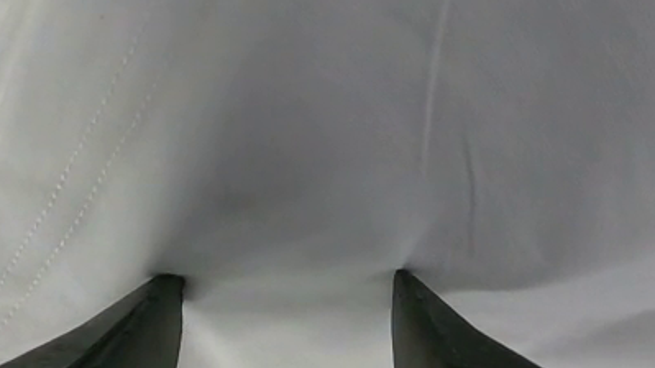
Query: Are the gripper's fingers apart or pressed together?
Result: The gripper's fingers are apart.
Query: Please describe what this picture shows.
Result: The picture shows a close view of pale whitish-grey fabric with two rows of stitching on the left, and two dark gripper fingers at the lower edge.
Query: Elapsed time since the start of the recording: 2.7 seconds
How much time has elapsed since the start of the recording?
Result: 2.7 seconds
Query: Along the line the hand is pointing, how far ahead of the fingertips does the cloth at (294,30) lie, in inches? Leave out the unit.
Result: 0.5
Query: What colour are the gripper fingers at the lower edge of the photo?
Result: Black or dark grey
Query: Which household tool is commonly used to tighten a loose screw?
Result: A screwdriver
